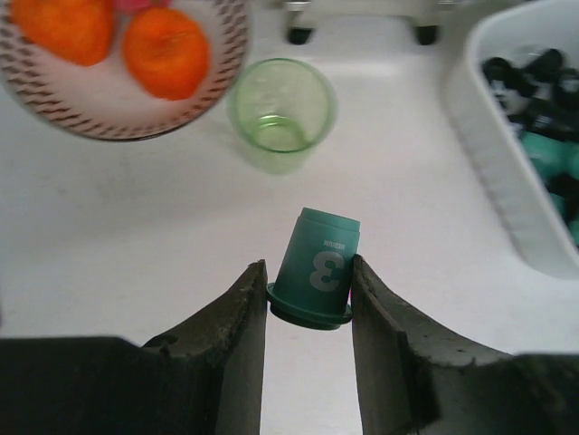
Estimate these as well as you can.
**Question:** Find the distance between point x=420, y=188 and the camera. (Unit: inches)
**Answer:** 12.8 inches.

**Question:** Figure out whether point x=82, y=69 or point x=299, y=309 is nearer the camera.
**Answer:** Point x=299, y=309.

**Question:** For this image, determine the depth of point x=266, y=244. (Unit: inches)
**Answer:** 11.9 inches.

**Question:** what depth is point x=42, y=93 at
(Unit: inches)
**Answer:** 11.1 inches.

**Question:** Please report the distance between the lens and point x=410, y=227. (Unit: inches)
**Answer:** 12.5 inches.

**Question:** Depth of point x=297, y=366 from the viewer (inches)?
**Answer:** 11.2 inches.

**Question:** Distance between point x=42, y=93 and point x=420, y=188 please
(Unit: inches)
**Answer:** 13.0 inches.

